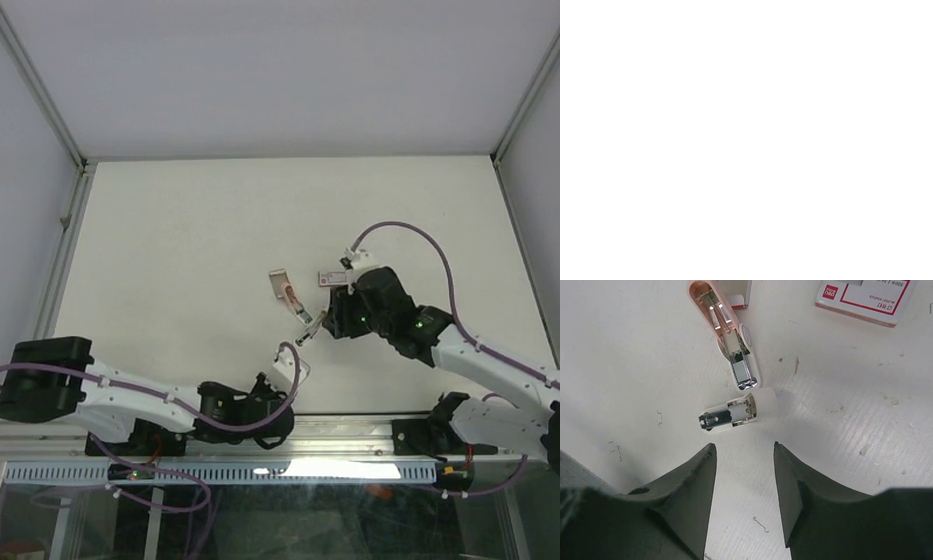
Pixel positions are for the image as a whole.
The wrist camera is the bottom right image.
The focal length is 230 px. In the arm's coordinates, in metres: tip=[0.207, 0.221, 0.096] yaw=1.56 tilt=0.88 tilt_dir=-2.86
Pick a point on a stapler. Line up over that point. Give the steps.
Stapler: pixel (737, 362)
Where the gripper would land: (772, 435)
Error right in the image ~ -0.030 m
Error up in the image ~ 0.070 m
Image right, in the arm's axes = (cos(yaw), sin(yaw)) = (cos(1.56), sin(1.56)) = (0.011, 1.000)
Image up, in the arm's axes = (-sin(yaw), cos(yaw)) = (-1.000, 0.011)
Move = error right * image right + error up * image up = -0.030 * (0.011, 1.000) + 0.070 * (-1.000, 0.011) = (-0.070, -0.029) m
Target = tip + move = (0.207, 0.221) + (-0.070, -0.029) = (0.137, 0.192) m
Length of the move = sqrt((-0.070)**2 + (-0.029)**2) = 0.076 m
Lined up to begin with (within 0.02 m)? 0.076 >= 0.02, so no
